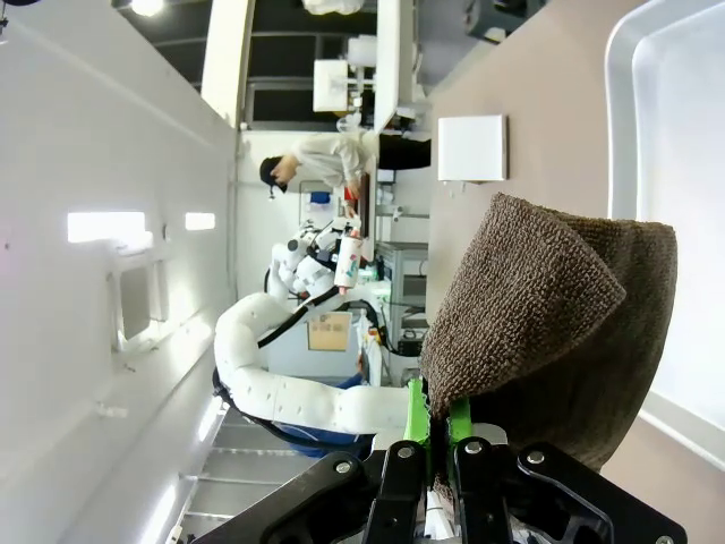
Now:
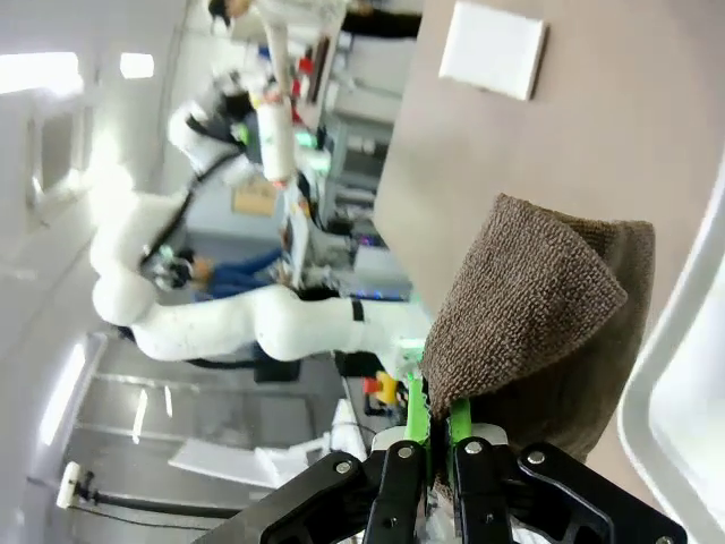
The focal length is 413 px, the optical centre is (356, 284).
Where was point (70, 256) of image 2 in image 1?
[157, 402]
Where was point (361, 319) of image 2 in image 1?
hidden
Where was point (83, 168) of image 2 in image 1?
[161, 319]
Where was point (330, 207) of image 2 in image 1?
[398, 331]
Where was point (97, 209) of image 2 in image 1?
[179, 357]
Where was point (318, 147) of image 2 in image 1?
[379, 278]
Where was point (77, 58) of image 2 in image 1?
[144, 216]
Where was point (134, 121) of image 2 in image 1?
[204, 275]
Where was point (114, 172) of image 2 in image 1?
[192, 323]
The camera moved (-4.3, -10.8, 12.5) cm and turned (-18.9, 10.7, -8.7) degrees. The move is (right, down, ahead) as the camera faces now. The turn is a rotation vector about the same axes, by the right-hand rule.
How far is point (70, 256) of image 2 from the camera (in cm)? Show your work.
In image 1: (157, 402)
Lens distortion: too large to triangulate
Estimated depth ≈ 274.2 cm
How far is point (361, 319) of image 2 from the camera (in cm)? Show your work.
In image 1: hidden, so can't triangulate
Estimated depth ≈ 82.9 cm
